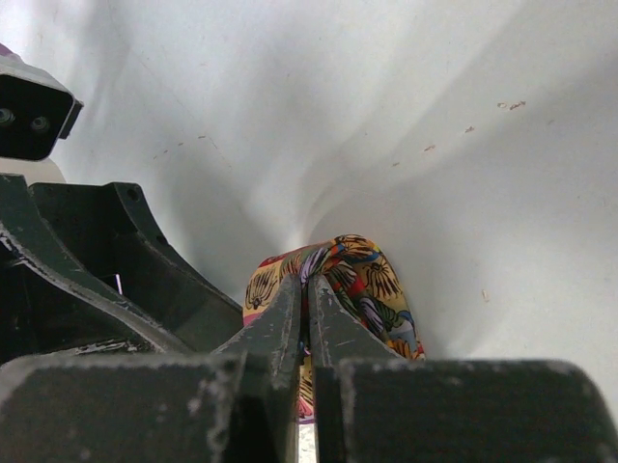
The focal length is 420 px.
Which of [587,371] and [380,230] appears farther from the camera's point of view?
[380,230]

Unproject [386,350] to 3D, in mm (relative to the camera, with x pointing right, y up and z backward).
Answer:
(15, -23, -80)

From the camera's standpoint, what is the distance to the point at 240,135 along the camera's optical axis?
21.1 cm

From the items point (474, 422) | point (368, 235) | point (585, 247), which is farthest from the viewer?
point (368, 235)

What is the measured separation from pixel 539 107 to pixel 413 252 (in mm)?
66

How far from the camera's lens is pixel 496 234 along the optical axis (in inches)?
5.69

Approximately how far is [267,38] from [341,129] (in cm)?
5.9

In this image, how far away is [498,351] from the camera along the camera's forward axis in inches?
5.91

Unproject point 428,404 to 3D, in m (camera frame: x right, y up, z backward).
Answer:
(0.009, -0.013, -0.031)

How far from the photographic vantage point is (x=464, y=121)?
146 millimetres

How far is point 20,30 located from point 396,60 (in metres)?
0.349

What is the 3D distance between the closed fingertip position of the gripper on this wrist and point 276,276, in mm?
17

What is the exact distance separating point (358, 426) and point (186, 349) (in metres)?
0.138

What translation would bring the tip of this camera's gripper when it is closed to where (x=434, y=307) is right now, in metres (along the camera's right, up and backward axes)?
(0.050, -0.012, -0.013)

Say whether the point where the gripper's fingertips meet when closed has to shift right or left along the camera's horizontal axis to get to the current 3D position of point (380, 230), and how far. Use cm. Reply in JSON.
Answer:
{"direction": "right", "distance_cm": 3.1}

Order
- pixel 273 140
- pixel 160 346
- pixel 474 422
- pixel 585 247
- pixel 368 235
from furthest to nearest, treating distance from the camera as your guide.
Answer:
pixel 273 140
pixel 368 235
pixel 160 346
pixel 585 247
pixel 474 422

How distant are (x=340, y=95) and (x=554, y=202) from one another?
91mm

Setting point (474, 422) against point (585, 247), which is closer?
point (474, 422)

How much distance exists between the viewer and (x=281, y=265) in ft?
0.531

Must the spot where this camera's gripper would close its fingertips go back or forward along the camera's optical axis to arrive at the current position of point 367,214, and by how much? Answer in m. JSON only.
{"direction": "forward", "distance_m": 0.025}

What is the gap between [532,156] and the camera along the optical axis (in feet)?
0.442

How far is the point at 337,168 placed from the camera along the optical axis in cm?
18.0

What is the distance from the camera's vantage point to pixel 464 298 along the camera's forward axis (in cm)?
15.5

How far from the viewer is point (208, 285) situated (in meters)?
0.202

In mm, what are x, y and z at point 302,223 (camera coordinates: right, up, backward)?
(-3, 4, -195)

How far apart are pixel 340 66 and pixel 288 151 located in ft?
0.147
